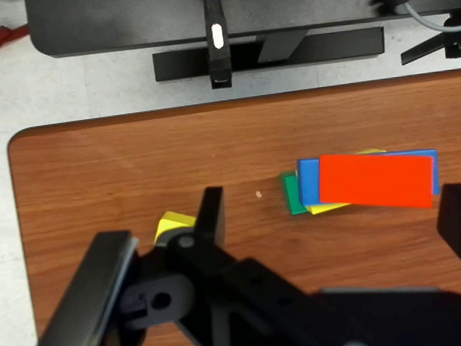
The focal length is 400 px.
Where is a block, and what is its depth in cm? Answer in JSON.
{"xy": [374, 180], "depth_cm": 24.4}
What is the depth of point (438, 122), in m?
0.34
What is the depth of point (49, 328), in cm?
8.2
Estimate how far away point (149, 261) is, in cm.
11.3
